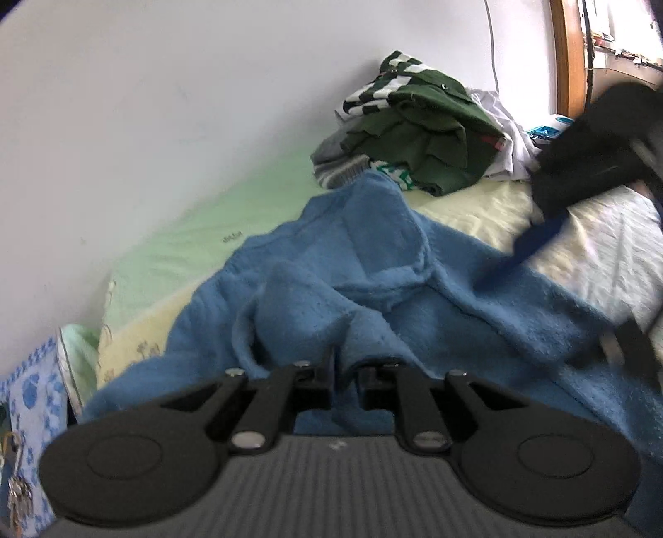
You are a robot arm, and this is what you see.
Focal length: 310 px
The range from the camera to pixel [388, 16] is 0.486 meters.
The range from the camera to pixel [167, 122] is 0.416 meters.
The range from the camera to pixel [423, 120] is 0.405 meters.
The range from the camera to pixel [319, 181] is 0.464 meters.
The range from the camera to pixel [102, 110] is 0.334 meters.
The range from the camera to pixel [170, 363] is 0.207 meters.
